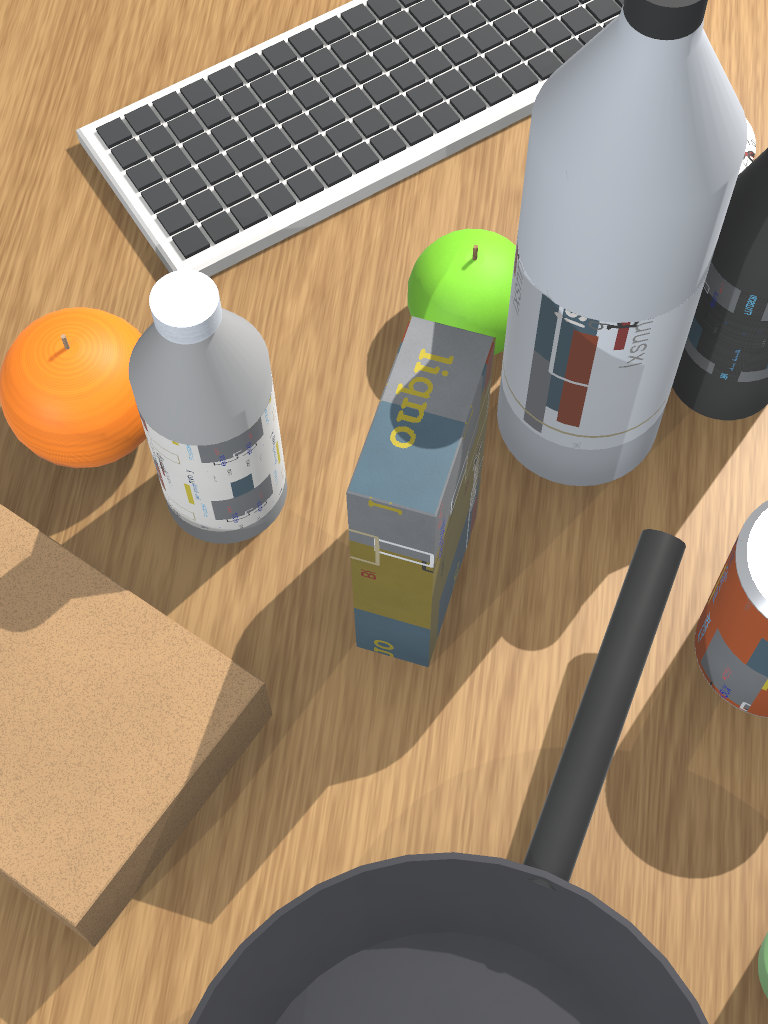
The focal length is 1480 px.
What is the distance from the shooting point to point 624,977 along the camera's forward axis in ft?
2.147

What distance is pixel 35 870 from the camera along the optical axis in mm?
654

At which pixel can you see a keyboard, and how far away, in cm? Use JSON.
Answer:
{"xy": [327, 117], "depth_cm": 88.6}

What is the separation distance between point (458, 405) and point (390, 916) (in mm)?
237

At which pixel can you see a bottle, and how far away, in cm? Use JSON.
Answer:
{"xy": [209, 412], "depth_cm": 66.6}

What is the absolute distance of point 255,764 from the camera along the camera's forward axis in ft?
2.379

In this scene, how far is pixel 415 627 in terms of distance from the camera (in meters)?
0.705

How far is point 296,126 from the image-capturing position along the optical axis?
88.4cm

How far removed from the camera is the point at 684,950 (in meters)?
0.684

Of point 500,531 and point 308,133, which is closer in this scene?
point 500,531

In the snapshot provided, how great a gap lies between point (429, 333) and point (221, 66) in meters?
0.359

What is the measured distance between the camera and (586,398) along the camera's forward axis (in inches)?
28.06

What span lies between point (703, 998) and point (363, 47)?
58.4cm

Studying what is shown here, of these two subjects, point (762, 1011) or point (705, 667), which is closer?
point (762, 1011)

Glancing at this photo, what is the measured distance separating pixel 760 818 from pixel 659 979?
10.9cm

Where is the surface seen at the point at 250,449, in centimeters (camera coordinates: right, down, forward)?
(-6.3, -3.0, 70.5)

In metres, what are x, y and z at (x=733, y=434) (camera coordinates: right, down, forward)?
(0.190, -0.042, 0.806)

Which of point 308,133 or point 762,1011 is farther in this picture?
point 308,133

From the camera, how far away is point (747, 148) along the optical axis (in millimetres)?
749
